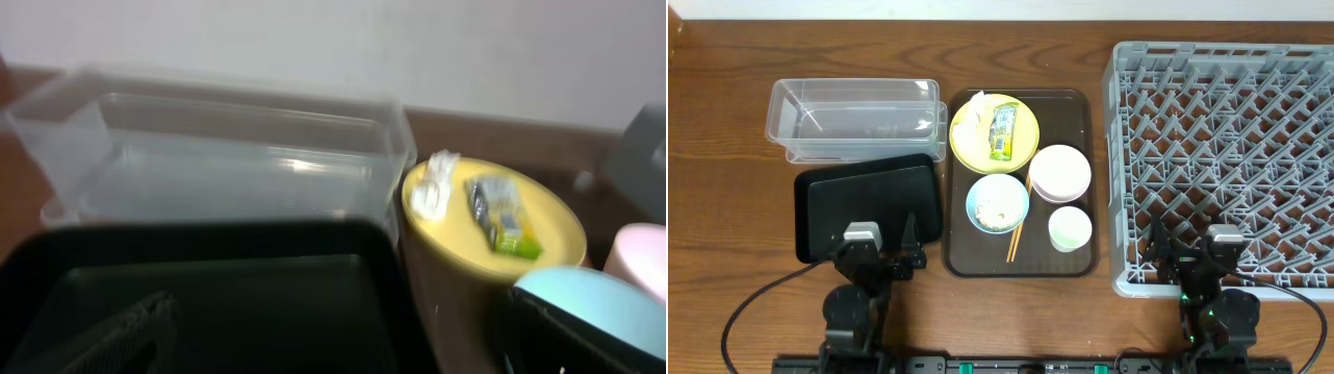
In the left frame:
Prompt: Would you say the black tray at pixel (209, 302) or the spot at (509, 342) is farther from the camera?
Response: My answer is the black tray at pixel (209, 302).

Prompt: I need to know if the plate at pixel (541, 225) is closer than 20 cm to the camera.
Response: no

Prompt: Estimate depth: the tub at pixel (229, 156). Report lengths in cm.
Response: The tub at pixel (229, 156) sits about 25.9 cm away.

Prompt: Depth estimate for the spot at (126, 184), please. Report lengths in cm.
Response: The spot at (126, 184) sits about 29.1 cm away.

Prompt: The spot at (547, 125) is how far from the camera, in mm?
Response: 603 mm from the camera.

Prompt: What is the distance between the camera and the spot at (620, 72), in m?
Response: It's roughly 0.555 m from the lens.

